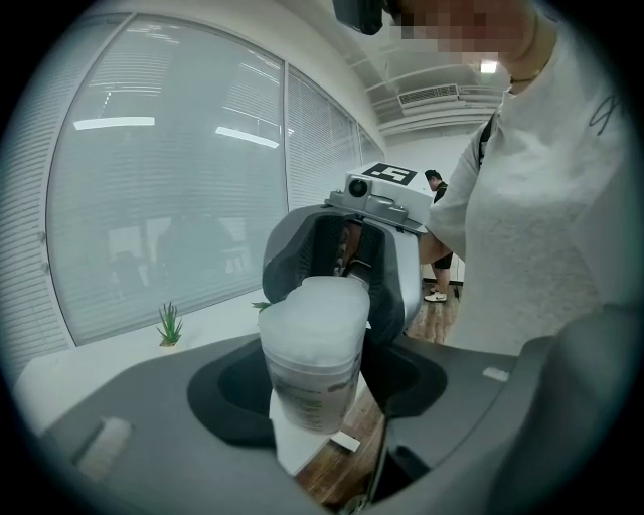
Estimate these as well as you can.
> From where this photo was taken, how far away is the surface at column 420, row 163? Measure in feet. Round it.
7 feet
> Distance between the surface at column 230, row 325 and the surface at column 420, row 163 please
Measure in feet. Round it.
11 feet
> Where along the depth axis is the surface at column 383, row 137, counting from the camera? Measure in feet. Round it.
8 feet
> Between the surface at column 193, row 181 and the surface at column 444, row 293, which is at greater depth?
the surface at column 444, row 293
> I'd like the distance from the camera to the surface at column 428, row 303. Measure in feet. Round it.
6 feet
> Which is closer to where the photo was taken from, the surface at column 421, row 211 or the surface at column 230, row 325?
the surface at column 421, row 211
